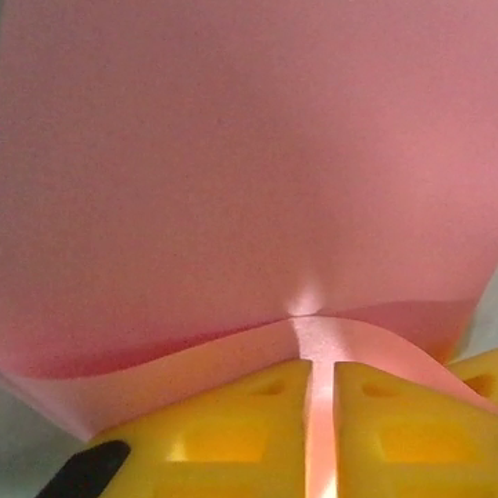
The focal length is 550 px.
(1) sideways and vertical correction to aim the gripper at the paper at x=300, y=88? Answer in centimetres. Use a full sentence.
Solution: The lateral and vertical move bringing the gripper in line with the paper at x=300, y=88 is 0.3 centimetres to the left and 5.3 centimetres up.
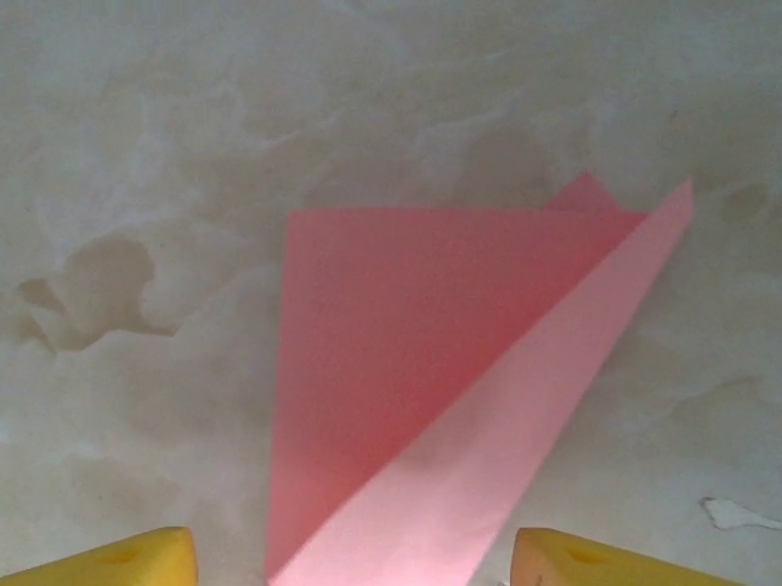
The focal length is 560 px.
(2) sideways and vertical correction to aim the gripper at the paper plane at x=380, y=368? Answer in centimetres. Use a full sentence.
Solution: The lateral and vertical move bringing the gripper in line with the paper plane at x=380, y=368 is 0.6 centimetres to the right and 1.1 centimetres up.
